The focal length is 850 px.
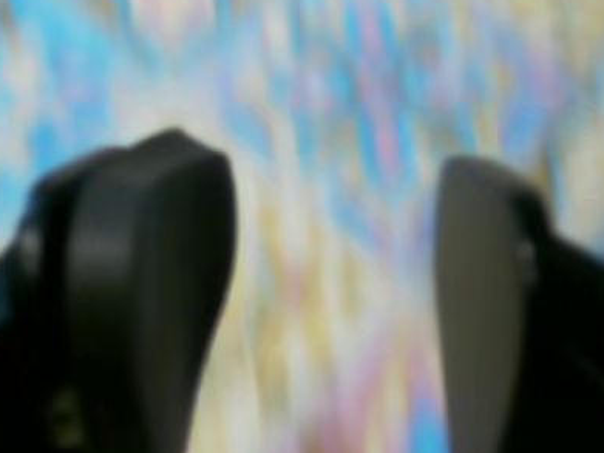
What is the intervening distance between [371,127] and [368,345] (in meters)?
0.067

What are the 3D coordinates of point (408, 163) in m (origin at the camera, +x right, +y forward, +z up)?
(0.029, 0.231, 0.017)

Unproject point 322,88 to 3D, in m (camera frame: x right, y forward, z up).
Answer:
(0.006, 0.245, 0.039)

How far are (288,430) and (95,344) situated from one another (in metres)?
0.114

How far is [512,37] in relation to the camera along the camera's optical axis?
25.7 centimetres

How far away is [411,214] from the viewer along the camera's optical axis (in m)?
0.222

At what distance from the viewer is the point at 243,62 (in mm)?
249

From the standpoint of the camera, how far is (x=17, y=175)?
22.5cm

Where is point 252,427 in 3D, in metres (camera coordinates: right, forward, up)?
(-0.011, 0.189, -0.045)

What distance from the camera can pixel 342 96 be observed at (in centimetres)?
24.3

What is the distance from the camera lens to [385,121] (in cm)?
23.9

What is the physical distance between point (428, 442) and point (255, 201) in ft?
0.251

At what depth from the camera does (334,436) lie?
188mm

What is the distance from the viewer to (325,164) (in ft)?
0.754

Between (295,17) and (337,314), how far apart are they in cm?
10.1

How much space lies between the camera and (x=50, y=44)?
0.823 ft

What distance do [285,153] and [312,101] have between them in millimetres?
21
